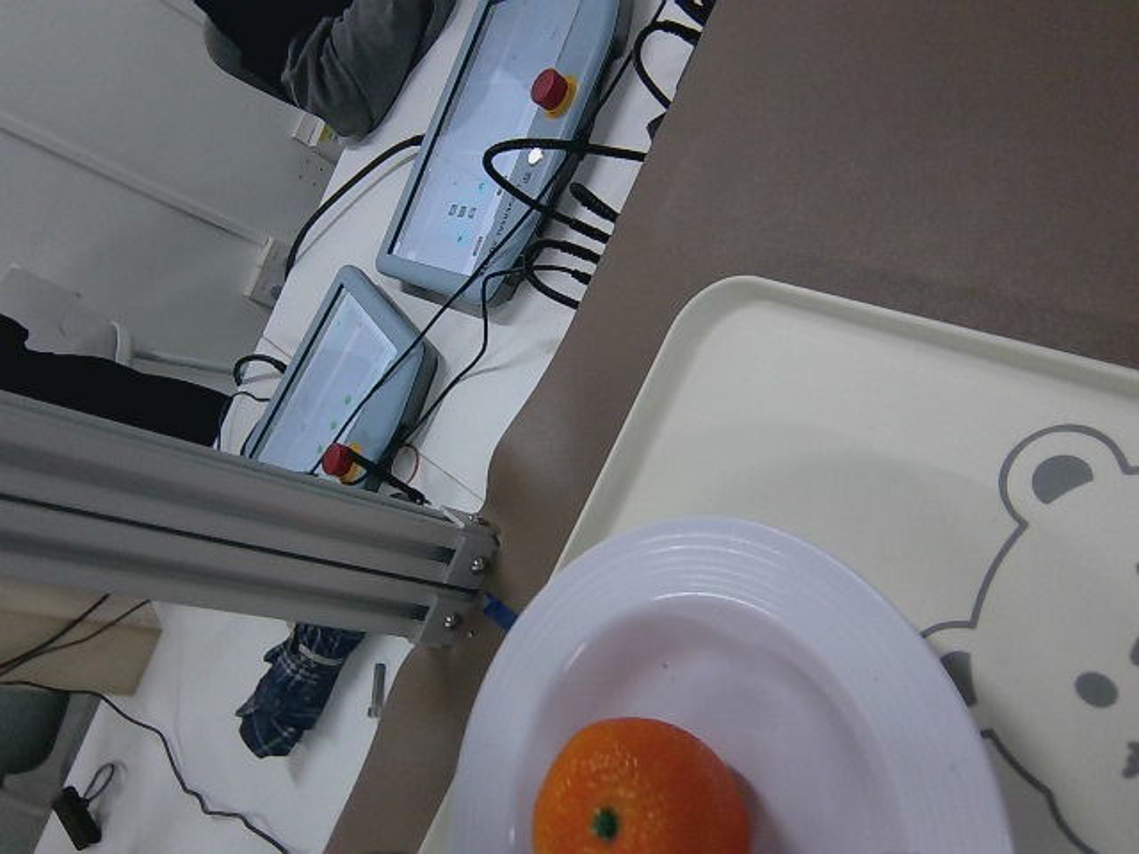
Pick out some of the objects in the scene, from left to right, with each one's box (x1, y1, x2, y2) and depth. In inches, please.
dark plaid umbrella: [237, 624, 365, 758], 26.0 in
white plate: [454, 518, 1013, 854], 8.9 in
orange fruit: [532, 719, 749, 854], 9.0 in
cream bear tray: [562, 278, 1139, 854], 10.5 in

